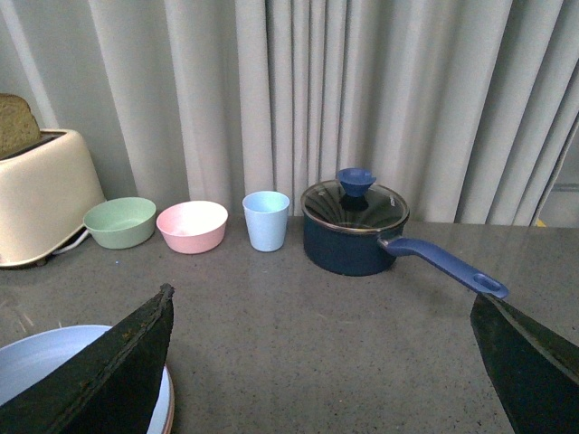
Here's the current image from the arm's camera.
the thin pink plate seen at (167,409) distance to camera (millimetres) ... 323
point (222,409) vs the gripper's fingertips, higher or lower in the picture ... lower
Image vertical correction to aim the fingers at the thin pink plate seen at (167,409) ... down
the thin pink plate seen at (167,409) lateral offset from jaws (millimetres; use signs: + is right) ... -119
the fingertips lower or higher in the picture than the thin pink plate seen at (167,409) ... higher
